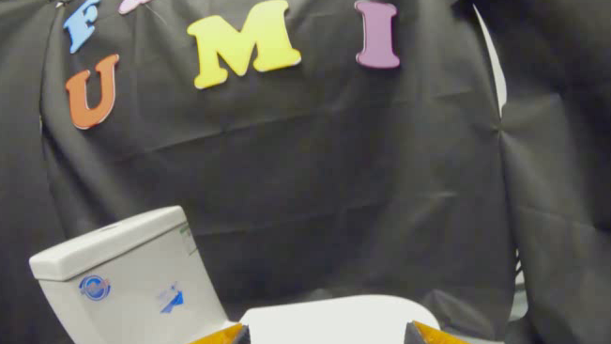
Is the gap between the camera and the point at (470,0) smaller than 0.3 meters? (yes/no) No
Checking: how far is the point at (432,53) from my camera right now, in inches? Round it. About 36 inches.
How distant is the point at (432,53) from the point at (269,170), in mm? Just about 742 millimeters.
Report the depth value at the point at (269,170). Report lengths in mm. About 1057 millimeters from the camera.
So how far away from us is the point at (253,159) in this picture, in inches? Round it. That's 41 inches.
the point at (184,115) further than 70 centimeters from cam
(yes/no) Yes
